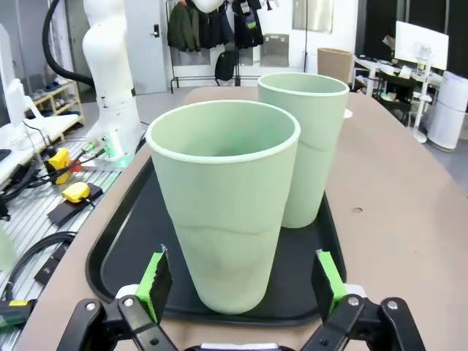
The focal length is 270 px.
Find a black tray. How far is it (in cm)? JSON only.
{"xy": [140, 224], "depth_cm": 30.8}
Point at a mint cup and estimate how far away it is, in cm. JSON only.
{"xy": [215, 199], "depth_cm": 12.6}
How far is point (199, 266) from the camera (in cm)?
17.7
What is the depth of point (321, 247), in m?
0.272
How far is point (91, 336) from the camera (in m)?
0.073
